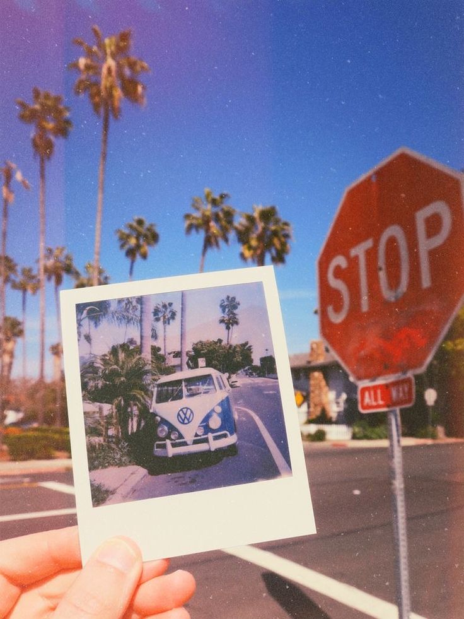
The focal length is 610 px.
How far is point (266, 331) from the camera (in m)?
0.250
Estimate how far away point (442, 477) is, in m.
0.297
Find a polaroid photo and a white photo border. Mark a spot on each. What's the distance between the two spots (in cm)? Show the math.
Polaroid photo: at (185, 413), depth: about 24.1 cm
White photo border: at (199, 506), depth: about 23.7 cm
Difference across the image: about 3.6 cm
Depth difference = 24.1 - 23.7 = 0.4 cm
Total distance = sqrt(difference across the image^2 + depth difference^2) = sqrt(3.6^2 + 0.4^2) = 3.6 cm
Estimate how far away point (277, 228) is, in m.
0.274
